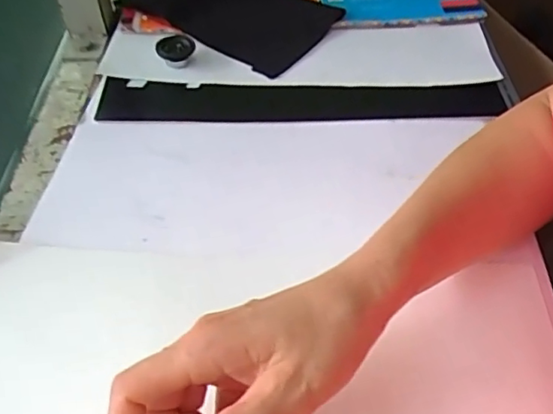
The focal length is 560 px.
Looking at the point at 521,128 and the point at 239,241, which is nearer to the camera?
the point at 521,128

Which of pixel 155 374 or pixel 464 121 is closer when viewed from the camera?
pixel 155 374

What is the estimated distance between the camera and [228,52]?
0.56m

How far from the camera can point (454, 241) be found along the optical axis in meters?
0.33

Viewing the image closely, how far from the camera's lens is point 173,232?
41.6 cm

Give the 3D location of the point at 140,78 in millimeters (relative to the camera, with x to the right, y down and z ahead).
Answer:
(-127, -120, 522)

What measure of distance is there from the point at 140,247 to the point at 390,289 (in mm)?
200

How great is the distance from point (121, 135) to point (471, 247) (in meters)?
0.29

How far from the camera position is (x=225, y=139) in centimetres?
47.3

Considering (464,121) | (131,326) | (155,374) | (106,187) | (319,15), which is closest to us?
(155,374)

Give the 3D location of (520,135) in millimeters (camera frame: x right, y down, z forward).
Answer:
(163, -48, 377)

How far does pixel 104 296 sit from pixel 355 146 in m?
0.24

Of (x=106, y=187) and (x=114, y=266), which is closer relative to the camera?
(x=114, y=266)

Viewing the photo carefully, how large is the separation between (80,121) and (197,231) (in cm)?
15.7

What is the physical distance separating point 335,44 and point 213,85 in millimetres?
126

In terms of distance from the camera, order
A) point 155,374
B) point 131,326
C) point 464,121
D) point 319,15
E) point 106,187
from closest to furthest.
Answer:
1. point 155,374
2. point 131,326
3. point 106,187
4. point 464,121
5. point 319,15

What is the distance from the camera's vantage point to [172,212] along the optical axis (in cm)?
42.5

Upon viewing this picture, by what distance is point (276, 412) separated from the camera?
0.752 feet

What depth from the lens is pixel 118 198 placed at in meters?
0.43

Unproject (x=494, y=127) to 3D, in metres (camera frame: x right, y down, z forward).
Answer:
(0.151, -0.055, 0.390)

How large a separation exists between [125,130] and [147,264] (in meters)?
0.13

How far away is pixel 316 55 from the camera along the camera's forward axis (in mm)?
533

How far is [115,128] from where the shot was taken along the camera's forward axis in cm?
47.2
